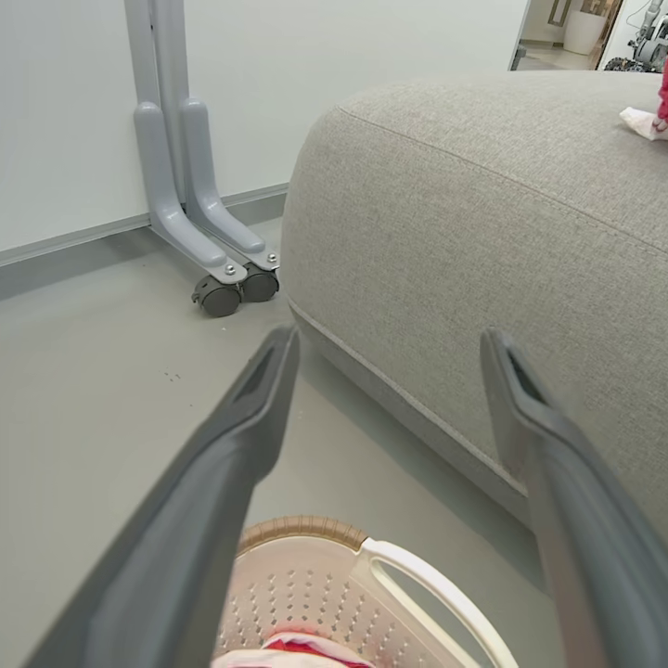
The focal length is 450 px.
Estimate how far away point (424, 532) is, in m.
0.446
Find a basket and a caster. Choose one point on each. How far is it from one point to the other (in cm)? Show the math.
Basket: pixel (312, 585), depth ≈ 30.5 cm
Caster: pixel (216, 295), depth ≈ 61.8 cm
Difference across the image ≈ 27.7 cm
Depth difference = 61.8 − 30.5 = 31.3 cm
Straight-line distance = √(difference across the image² + depth difference²) = √(27.7² + 31.3²) = 41.8 cm
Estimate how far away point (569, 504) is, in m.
0.068
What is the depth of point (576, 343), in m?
0.292
